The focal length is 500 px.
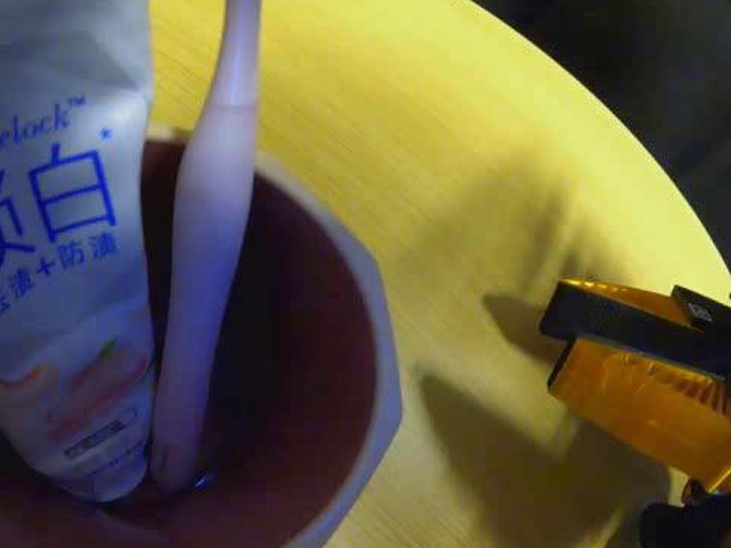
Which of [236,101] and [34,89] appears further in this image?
[236,101]

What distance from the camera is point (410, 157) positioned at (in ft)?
0.856

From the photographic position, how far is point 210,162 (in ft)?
0.237

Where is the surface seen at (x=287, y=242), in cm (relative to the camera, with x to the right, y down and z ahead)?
(-1.5, -0.7, 9.2)

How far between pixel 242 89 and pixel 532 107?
37.3 centimetres

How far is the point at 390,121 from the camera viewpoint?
0.878 ft

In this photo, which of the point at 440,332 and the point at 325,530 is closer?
the point at 325,530

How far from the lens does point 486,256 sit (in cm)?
25.6

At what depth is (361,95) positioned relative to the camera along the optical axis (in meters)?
0.267

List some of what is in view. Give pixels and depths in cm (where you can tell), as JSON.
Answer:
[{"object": "toothbrush", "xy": [213, 195], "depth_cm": 7.3}, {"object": "cup", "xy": [288, 430]}]

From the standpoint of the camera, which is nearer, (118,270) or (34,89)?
(34,89)

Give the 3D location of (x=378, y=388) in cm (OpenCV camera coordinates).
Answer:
(0.3, 2.1, 8.1)

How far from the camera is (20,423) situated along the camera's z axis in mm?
61

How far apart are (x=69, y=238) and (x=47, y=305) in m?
0.011

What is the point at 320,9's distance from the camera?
0.971 feet

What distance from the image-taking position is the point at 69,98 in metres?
0.046

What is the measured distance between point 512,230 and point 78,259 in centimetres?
25.8

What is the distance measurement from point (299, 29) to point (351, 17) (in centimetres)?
5.9
